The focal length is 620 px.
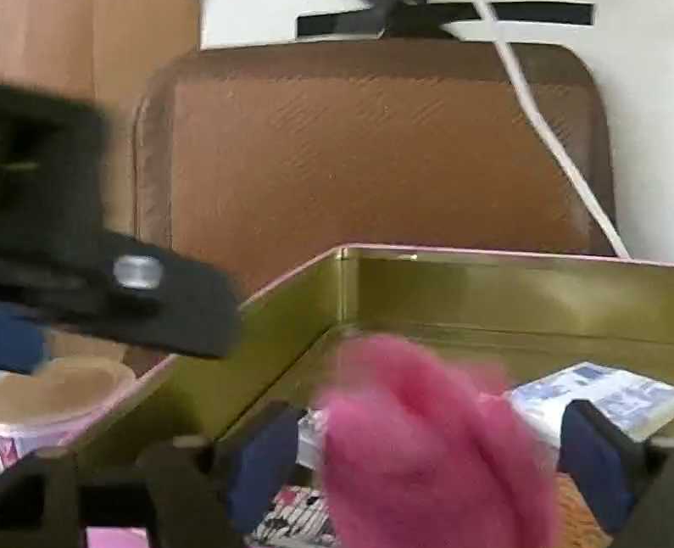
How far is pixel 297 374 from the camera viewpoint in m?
0.382

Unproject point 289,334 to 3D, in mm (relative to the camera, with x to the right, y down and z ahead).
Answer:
(-29, 36, 378)

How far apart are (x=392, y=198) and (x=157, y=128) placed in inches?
7.29

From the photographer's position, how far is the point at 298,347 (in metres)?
0.391

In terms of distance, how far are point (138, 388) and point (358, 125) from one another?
0.897 ft

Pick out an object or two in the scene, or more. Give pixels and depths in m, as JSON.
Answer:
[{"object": "paper cup", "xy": [46, 398], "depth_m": 0.265}]

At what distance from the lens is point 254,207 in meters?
0.457

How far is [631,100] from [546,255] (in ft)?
0.585

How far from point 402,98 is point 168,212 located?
0.192 metres

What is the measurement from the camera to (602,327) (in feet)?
1.326

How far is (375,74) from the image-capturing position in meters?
0.439

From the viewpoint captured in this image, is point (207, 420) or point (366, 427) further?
point (207, 420)

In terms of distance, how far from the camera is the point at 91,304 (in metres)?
0.081

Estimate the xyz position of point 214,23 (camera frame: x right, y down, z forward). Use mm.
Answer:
(-99, -192, 458)

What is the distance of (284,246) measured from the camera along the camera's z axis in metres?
0.461

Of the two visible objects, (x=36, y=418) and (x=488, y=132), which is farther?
(x=488, y=132)

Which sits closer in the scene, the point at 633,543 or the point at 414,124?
the point at 633,543

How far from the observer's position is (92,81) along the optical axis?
467 mm
